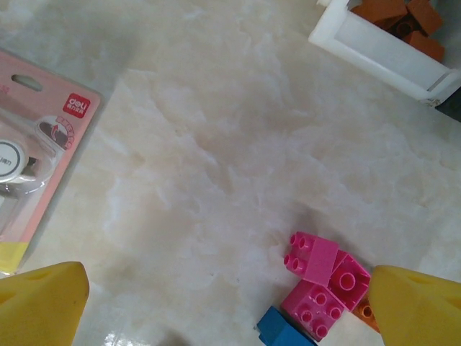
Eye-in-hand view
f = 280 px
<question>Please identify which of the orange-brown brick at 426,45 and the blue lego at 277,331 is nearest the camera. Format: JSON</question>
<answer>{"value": "blue lego"}</answer>
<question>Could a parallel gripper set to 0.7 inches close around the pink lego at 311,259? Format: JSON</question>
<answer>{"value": false}</answer>
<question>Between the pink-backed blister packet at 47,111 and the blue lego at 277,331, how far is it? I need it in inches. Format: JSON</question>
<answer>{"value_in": 8.7}</answer>
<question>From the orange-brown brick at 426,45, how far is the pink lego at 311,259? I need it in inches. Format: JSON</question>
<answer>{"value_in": 7.6}</answer>
